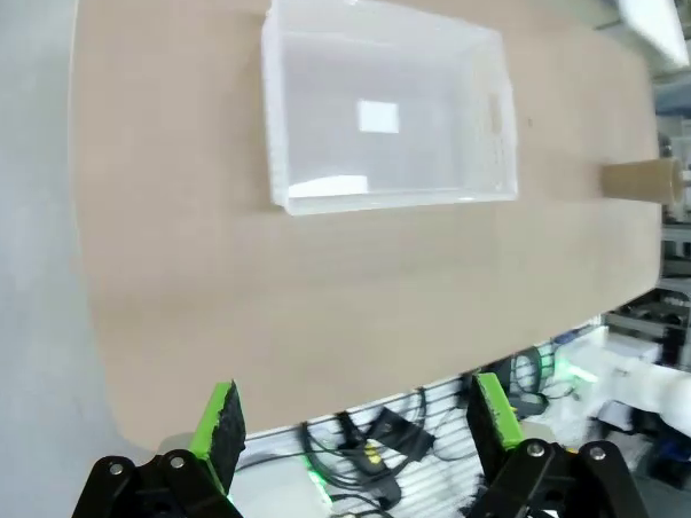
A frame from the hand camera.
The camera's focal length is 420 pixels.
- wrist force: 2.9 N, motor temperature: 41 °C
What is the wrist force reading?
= 2.9 N
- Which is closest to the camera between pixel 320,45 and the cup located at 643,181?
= pixel 320,45
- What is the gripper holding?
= Nothing
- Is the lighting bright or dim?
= The scene is brightly lit, with some washed-out areas.
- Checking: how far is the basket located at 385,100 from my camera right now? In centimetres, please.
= 45.8
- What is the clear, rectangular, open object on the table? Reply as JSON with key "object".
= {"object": "plastic bin"}
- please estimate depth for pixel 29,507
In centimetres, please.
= 55.9
